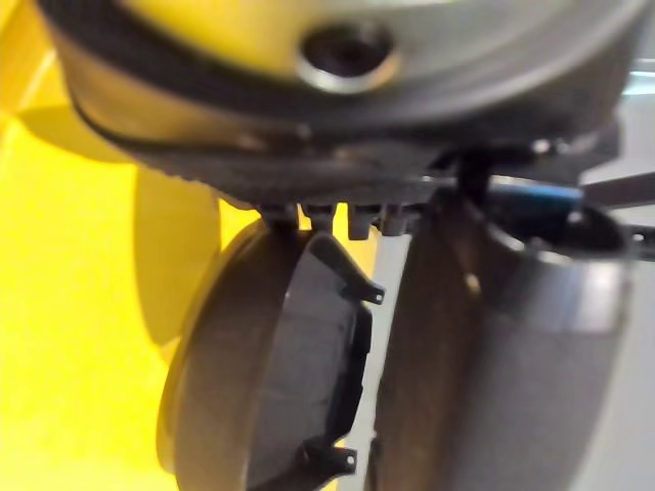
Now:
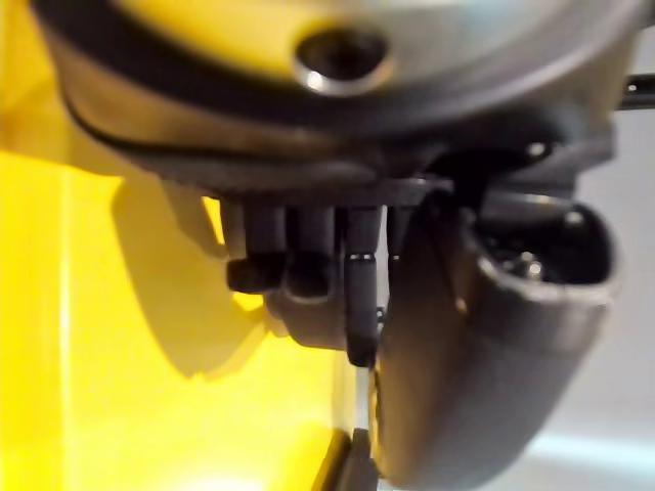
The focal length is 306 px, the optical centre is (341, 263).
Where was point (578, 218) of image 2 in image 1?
on the gripper
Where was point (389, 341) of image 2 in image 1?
on the gripper
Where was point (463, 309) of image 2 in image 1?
on the gripper
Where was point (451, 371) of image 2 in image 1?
on the gripper
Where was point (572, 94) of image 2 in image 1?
on the gripper
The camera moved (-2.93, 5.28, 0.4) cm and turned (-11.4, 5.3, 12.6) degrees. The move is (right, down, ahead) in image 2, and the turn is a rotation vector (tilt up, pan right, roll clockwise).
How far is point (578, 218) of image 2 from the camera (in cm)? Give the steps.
Same point in image 1: it moves with the camera, so can't triangulate
Depth ≈ 5.2 cm
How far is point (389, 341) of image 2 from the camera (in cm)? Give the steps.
Same point in image 1: it moves with the camera, so can't triangulate
Depth ≈ 7.6 cm
